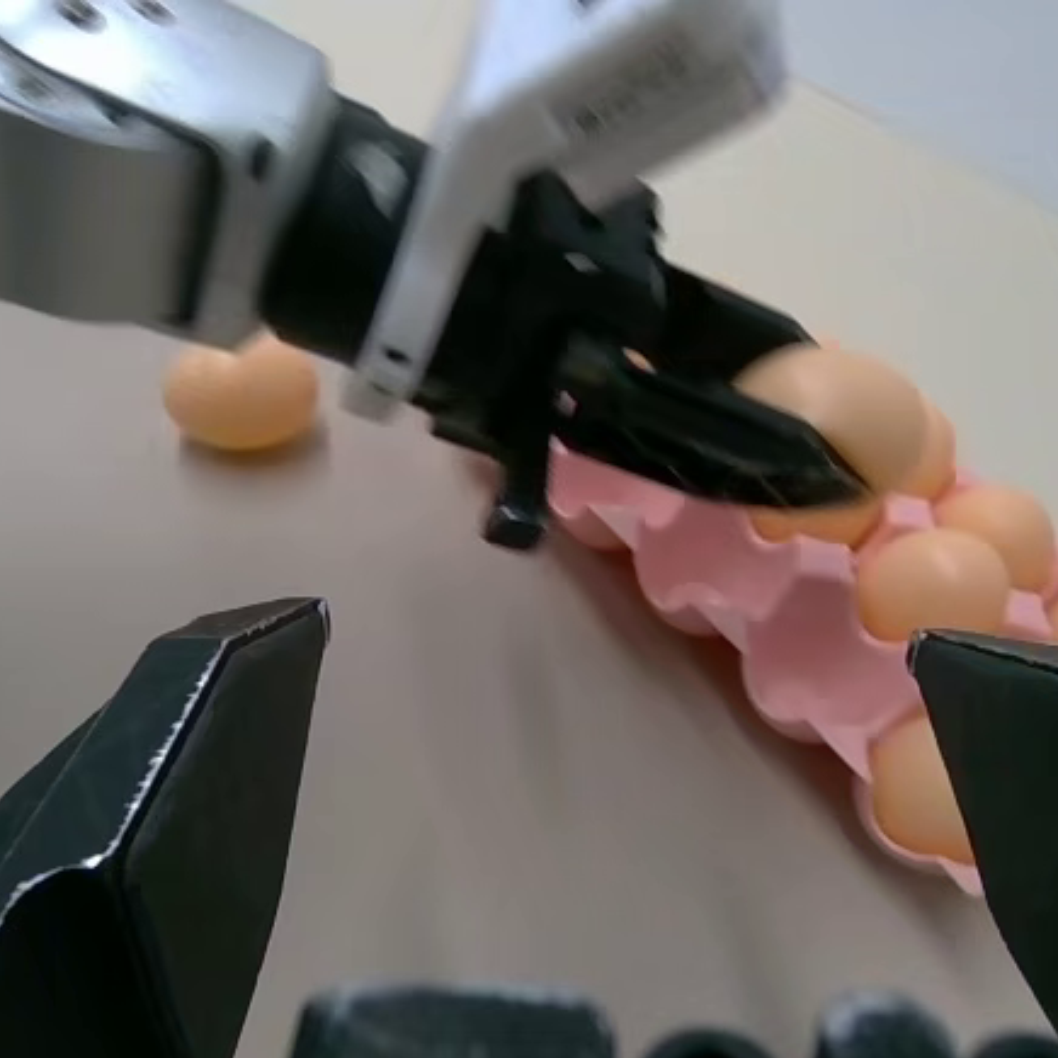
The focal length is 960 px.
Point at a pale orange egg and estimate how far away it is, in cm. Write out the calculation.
Location: (916, 811)
Edge pixels: (890, 734), (930, 854)
Apparent size = √((930 − 890)² + (854 − 734)²) = 126 px
Real size ≈ 3.1 cm
Distance from the camera = focal length × real size ÷ apparent size = 960 × 3.1 ÷ 126 = 23.6 cm
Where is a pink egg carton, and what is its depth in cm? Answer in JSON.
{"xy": [828, 685], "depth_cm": 25.5}
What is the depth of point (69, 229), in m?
0.171
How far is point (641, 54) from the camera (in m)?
0.151
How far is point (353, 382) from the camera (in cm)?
20.0
